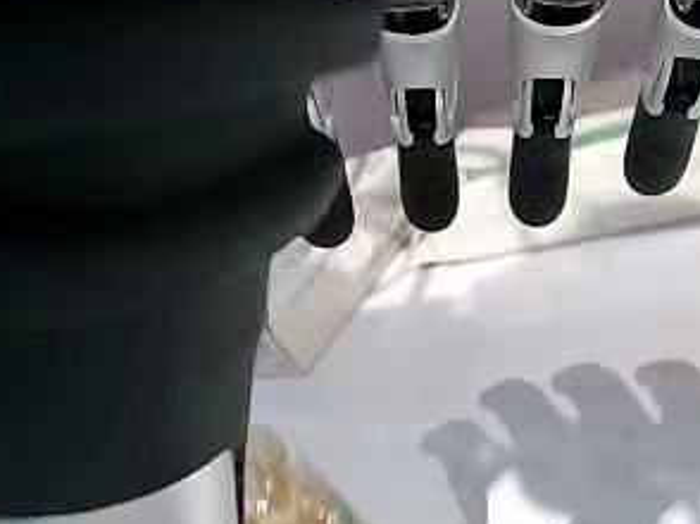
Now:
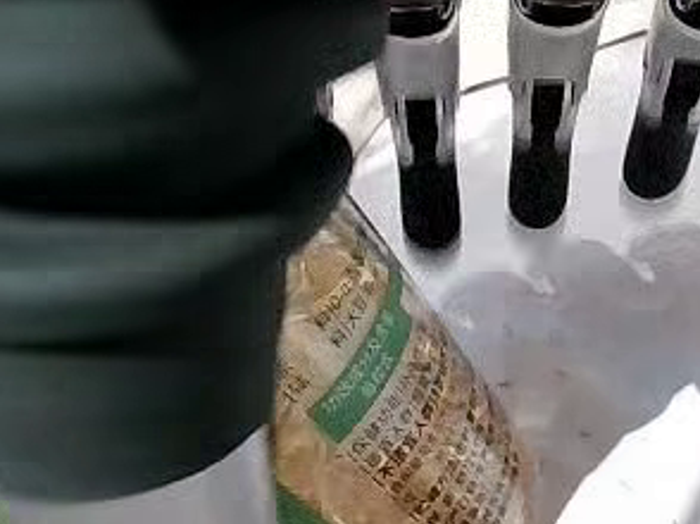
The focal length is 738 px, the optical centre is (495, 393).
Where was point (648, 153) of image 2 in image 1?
on the gripper
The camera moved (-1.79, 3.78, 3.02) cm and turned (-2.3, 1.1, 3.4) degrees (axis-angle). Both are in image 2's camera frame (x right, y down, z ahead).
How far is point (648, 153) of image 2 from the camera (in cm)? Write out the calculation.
Match in image 1: it moves with the camera, so can't triangulate
Depth by eye ≈ 12.8 cm
